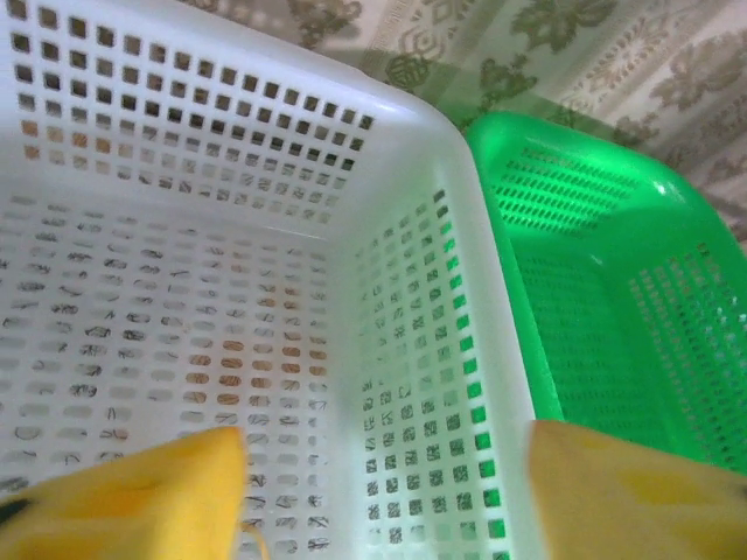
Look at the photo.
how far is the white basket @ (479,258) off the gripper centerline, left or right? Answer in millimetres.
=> My estimate is 45 millimetres to the right.
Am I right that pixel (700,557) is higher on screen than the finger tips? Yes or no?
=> No.
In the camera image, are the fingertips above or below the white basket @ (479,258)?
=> The fingertips appear below the white basket @ (479,258) in the camera image.
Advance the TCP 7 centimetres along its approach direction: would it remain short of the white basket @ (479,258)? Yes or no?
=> Yes
